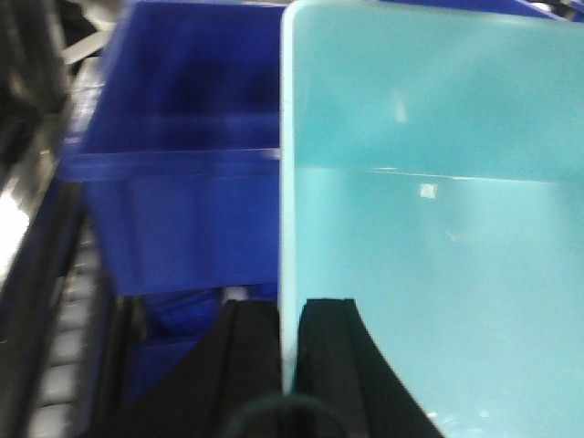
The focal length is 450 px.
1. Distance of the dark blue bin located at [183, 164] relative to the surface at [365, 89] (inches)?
6.0
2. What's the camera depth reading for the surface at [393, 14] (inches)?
8.6
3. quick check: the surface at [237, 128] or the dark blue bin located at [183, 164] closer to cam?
dark blue bin located at [183, 164]
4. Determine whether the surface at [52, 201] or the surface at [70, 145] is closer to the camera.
surface at [70, 145]
